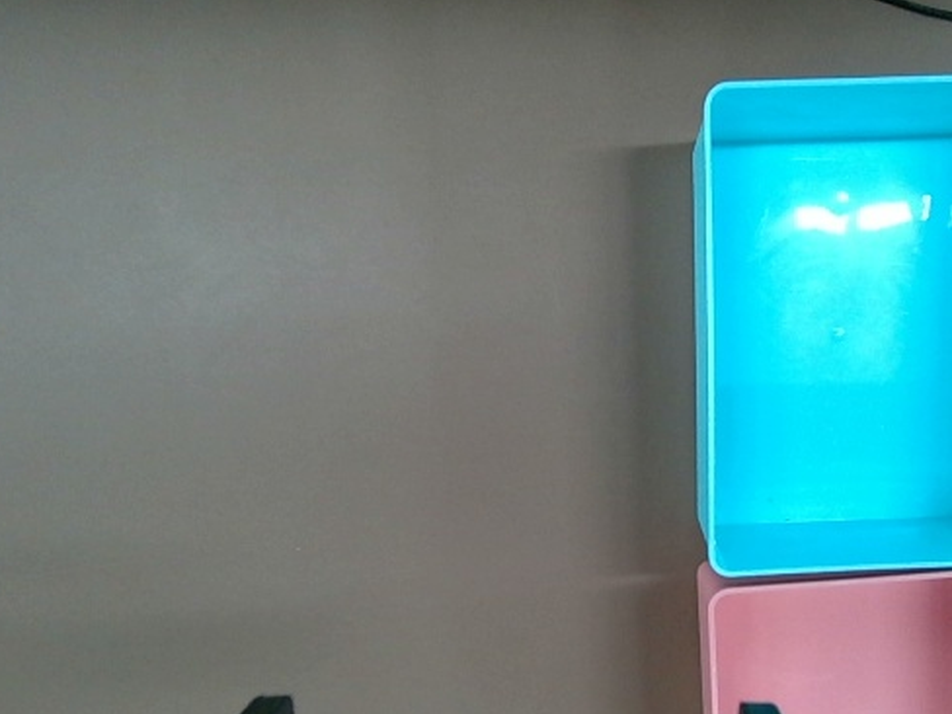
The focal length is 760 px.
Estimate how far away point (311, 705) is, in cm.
62.5
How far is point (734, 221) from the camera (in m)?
0.578
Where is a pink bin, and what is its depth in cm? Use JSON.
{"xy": [908, 679], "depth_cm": 62.5}
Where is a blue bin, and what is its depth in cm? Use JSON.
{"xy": [886, 221], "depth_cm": 57.9}
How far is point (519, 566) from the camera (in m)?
0.611
